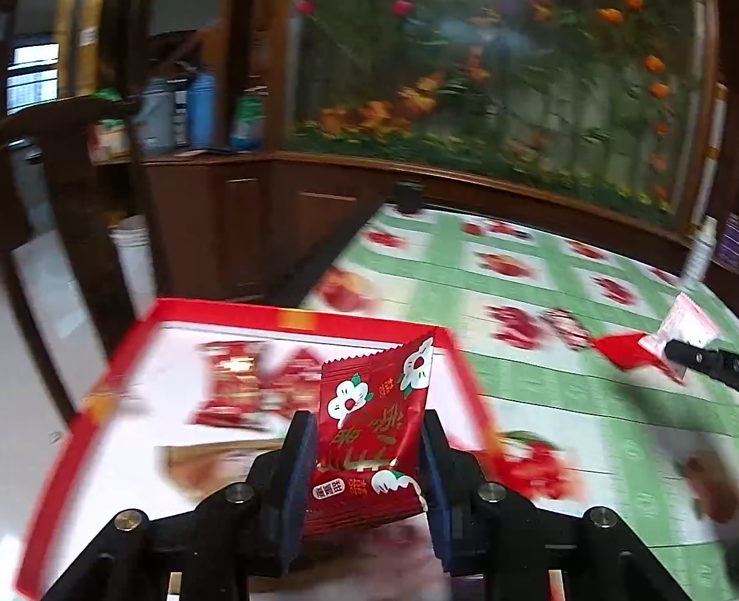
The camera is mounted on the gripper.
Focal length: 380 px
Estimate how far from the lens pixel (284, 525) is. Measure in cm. 7 cm.
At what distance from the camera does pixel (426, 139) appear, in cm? 138 cm.
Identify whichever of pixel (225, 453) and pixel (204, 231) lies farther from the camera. Pixel (204, 231).
